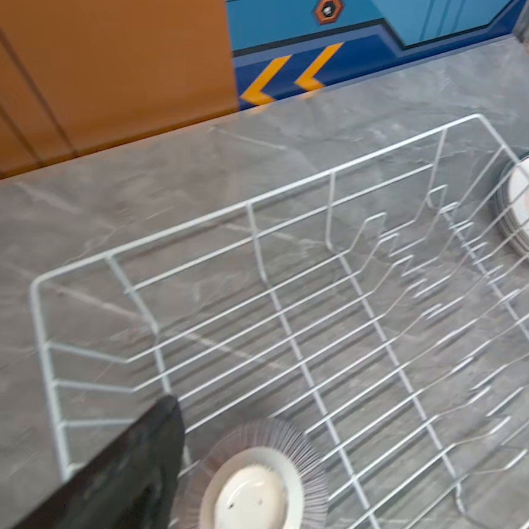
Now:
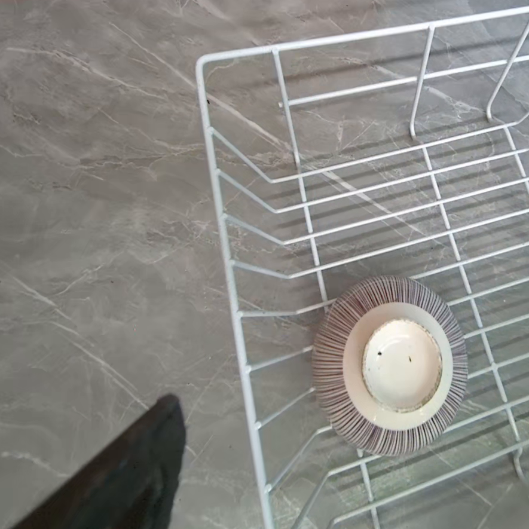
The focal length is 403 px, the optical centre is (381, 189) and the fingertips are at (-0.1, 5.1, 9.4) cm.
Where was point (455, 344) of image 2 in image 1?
[307, 471]
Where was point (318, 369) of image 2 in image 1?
out of view
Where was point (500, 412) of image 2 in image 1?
[364, 520]
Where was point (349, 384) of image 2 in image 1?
out of view
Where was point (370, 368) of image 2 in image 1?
[222, 524]
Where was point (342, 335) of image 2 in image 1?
[199, 499]
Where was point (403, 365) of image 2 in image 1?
[252, 511]
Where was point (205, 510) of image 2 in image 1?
out of view
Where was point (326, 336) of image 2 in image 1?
[187, 504]
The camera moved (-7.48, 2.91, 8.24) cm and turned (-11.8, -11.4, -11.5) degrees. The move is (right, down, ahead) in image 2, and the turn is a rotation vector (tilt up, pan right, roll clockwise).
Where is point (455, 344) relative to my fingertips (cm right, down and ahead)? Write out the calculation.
Same point in image 1: (307, 471)
Lens distortion: small
With the camera's turn undone = (307, 471) rotated by (11.8, 11.4, 11.5) degrees = (351, 347)
Disparity in x = 351 - 455 = -104 px
Pixels from centre = 351 - 381 = -30 px
Depth = (focal length * move right - pixels from centre * move ahead) / disparity = (403 * (-7.48) - (-30) * 8.24) / (-104) = (-3014.44 - (-247.2)) / (-104) = -2767.24 / (-104) = 26.6 cm
Right of the camera: about 4.9 cm
Down from the camera: about 9.6 cm
From the fingertips = (right, down, depth) - fingertips = (4.9, 9.6, 26.6) - (-0.1, 5.1, 9.4) = (5.0, 4.5, 17.2) cm
Between the fingers? no
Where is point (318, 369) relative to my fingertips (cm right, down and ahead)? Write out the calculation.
Same point in image 1: out of view, so can't triangulate
Depth: about 26.6 cm
Right of the camera: about -4.1 cm
Down from the camera: about 11.1 cm
From the fingertips = (right, down, depth) - fingertips = (-4.1, 11.1, 26.6) - (-0.1, 5.1, 9.4) = (-4.0, 6.0, 17.2) cm
Between the fingers? no
